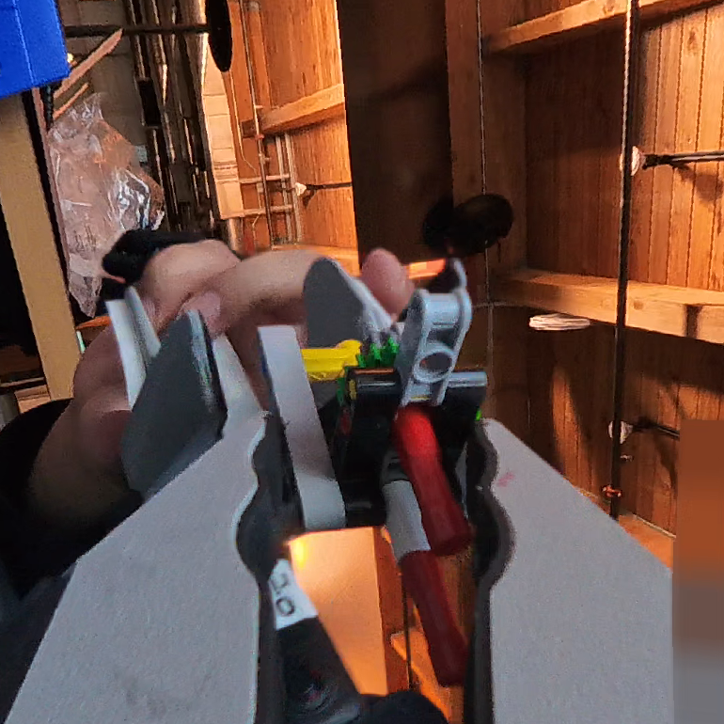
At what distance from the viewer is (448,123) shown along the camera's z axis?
15.308ft

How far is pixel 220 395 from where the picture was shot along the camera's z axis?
6.89 inches

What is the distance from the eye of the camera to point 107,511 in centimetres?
33.3

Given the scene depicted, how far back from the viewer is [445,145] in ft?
15.410

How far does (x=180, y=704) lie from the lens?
0.072m

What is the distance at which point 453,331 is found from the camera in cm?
12.9

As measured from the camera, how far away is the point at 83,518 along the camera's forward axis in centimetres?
34.4
